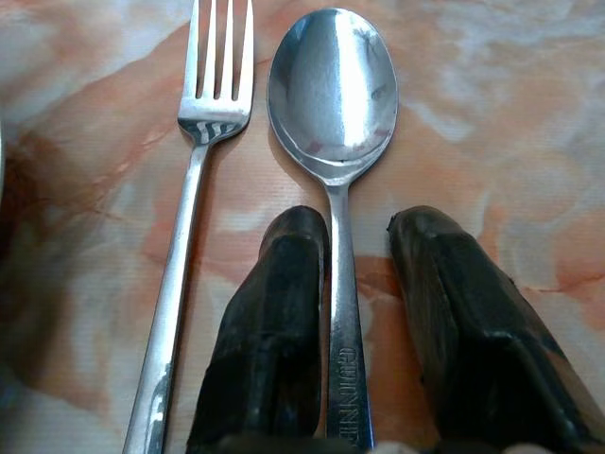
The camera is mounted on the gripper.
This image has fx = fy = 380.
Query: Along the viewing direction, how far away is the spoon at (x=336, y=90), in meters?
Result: 0.120
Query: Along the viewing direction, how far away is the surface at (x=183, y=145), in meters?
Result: 0.121
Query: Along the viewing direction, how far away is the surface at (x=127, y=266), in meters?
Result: 0.099
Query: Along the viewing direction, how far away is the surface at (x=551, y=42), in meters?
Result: 0.148
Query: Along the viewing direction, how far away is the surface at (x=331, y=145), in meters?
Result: 0.115
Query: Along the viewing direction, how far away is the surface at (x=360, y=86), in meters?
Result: 0.123
